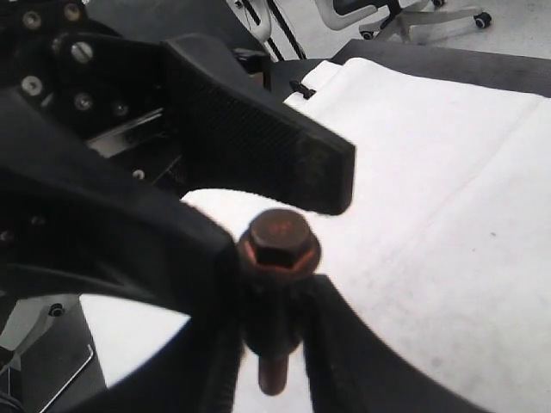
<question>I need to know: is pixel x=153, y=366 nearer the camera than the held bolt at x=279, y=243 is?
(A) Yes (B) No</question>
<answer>(A)</answer>
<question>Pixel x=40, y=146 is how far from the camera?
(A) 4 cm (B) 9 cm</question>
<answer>(B)</answer>
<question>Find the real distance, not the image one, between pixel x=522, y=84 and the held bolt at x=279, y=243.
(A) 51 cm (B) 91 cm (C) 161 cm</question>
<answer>(A)</answer>
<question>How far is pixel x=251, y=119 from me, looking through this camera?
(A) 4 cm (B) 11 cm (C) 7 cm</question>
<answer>(B)</answer>
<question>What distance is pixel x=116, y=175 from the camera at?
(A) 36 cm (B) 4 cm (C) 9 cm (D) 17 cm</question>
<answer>(C)</answer>
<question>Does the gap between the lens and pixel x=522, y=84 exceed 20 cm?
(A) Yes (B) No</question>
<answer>(A)</answer>
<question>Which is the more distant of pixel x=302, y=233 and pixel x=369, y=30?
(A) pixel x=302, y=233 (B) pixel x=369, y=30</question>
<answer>(B)</answer>
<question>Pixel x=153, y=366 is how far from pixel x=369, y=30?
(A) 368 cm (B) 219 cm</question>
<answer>(B)</answer>
